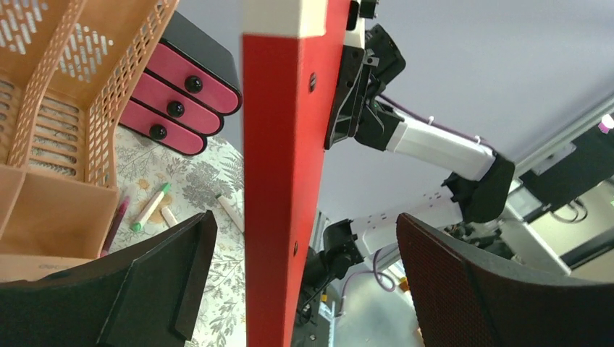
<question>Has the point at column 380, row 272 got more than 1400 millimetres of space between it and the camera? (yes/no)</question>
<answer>no</answer>
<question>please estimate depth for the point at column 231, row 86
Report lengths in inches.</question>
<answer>22.4 inches</answer>
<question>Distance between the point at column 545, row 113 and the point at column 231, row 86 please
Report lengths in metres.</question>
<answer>0.745 metres</answer>
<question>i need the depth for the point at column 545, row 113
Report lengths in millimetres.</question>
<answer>754 millimetres</answer>
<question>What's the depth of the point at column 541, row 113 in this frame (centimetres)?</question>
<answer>75.6 centimetres</answer>
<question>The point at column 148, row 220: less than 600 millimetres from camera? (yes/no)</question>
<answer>yes</answer>
